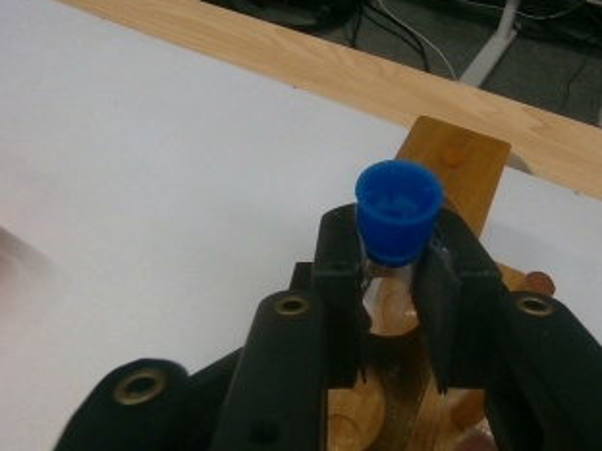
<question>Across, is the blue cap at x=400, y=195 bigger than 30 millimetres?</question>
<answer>No</answer>
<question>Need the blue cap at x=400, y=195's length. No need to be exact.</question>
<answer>19 millimetres</answer>
